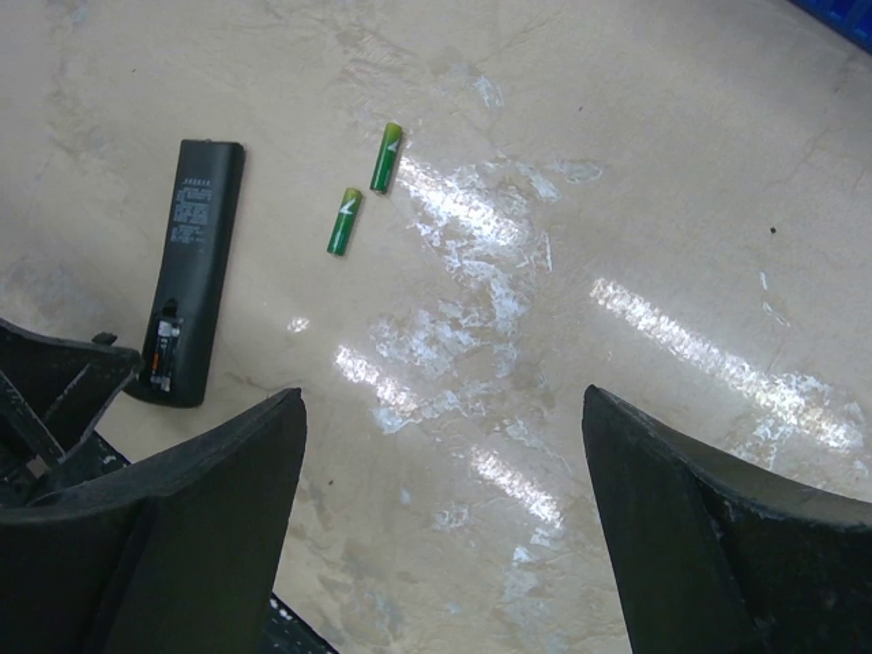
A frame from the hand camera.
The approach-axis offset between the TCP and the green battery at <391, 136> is 9 in.
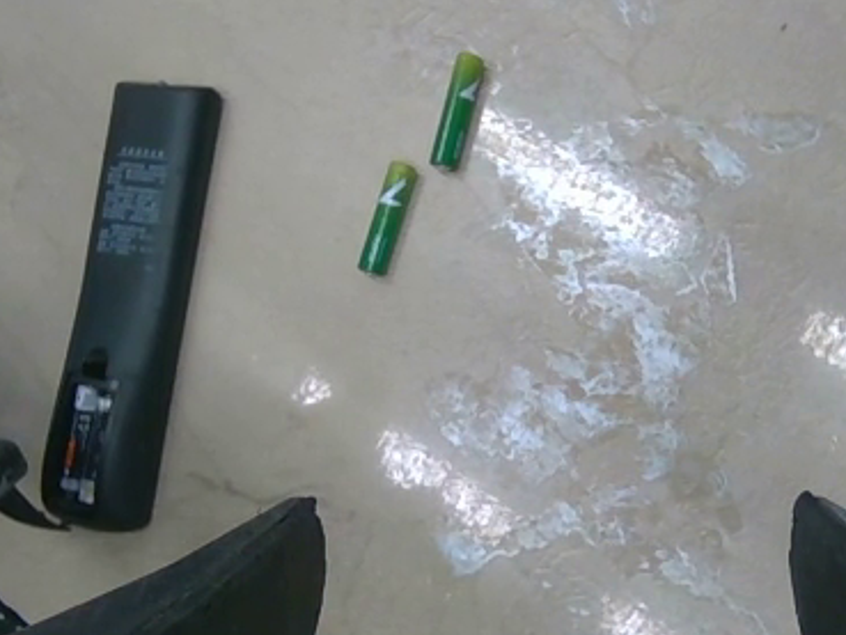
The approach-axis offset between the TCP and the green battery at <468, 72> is 9 in.
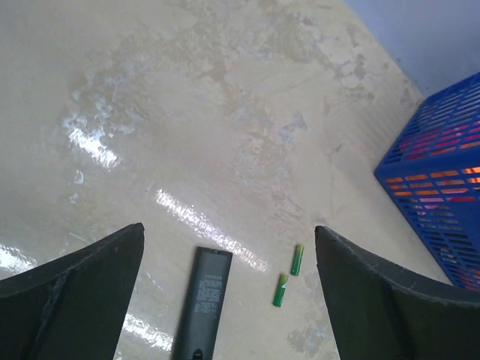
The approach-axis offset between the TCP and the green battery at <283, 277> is 3 in.
